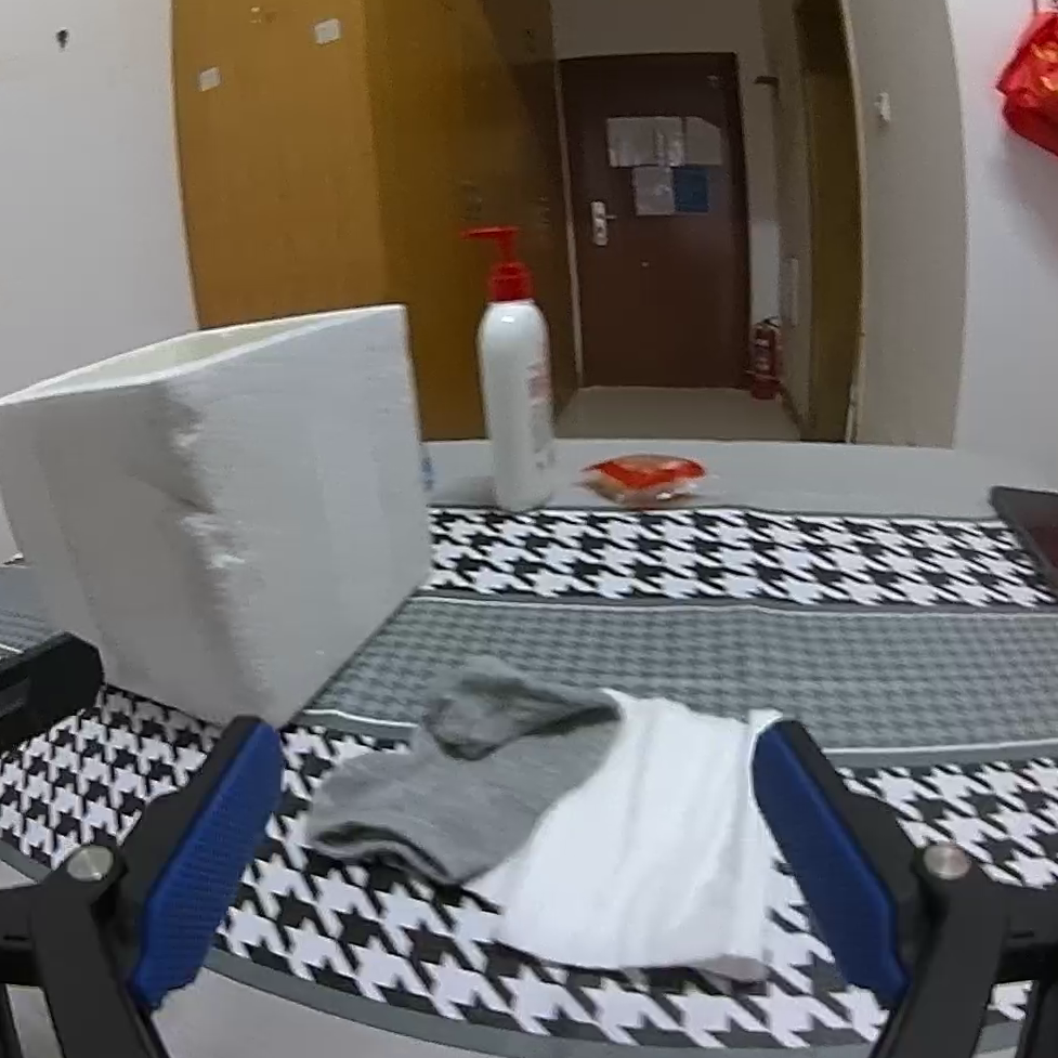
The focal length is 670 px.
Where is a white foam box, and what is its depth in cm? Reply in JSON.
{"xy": [223, 511], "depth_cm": 23.1}
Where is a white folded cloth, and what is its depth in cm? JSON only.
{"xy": [645, 847], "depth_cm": 20.4}
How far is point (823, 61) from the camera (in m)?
1.924
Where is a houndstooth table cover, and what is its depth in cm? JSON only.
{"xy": [949, 641], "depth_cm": 28.4}
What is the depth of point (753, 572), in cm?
36.8
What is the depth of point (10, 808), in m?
0.223
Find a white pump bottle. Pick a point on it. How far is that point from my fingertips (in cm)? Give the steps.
Where the fingertips would meet: at (520, 726), depth ~ 12.9 cm
White pump bottle: at (516, 392), depth ~ 43.5 cm
Ahead = object depth - fingertip depth = 43.5 - 12.9 = 30.6 cm
Right of the fingertips ~ -0.1 cm
Down from the fingertips ~ -13.7 cm
Distance = sqrt(ahead**2 + right**2 + down**2) = sqrt(30.6**2 + (-0.1)**2 + (-13.7)**2) = 33.5 cm
